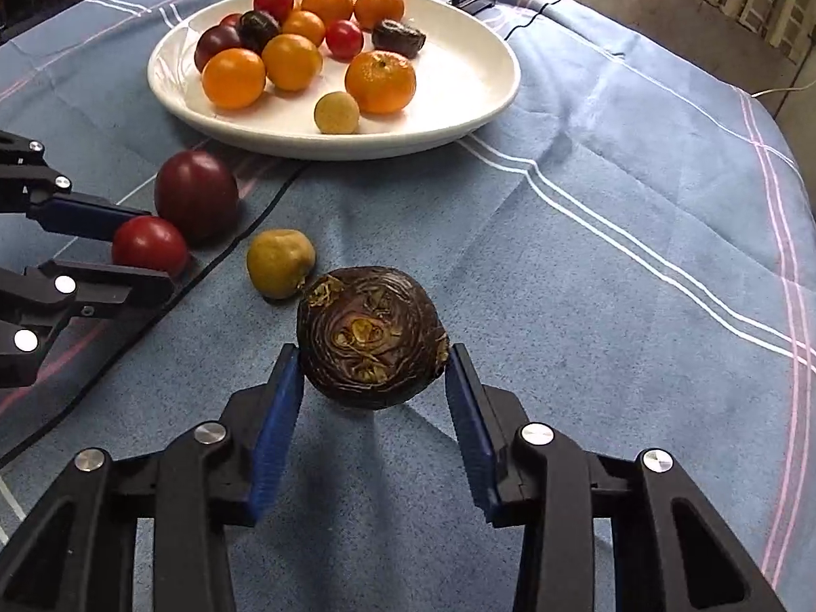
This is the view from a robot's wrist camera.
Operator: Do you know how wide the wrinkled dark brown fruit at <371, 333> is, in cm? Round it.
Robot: 4 cm.
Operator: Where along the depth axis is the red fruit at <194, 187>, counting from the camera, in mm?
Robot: 165 mm.
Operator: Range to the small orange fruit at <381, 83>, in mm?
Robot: 225 mm.
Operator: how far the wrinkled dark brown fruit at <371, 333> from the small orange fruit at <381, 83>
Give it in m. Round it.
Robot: 0.16 m.
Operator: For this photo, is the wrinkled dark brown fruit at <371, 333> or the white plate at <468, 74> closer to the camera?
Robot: The wrinkled dark brown fruit.
